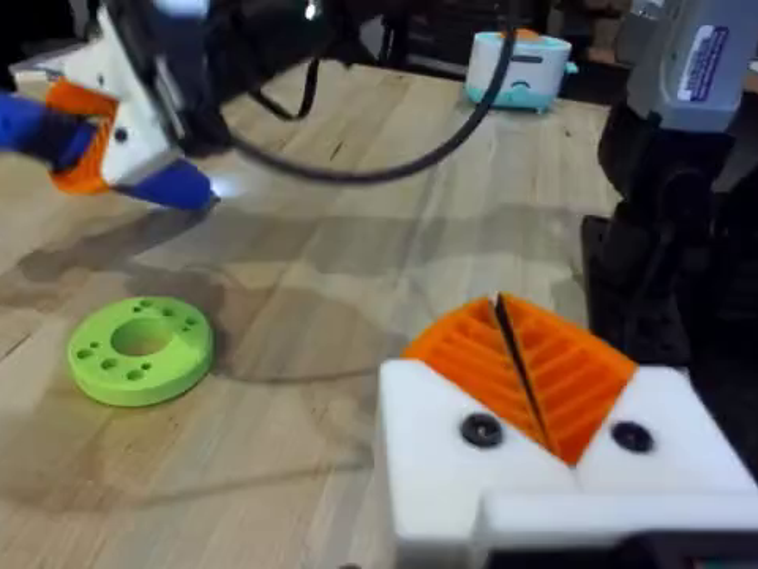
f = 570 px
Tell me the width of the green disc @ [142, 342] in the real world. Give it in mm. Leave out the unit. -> 86
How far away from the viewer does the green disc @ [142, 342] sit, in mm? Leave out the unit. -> 388
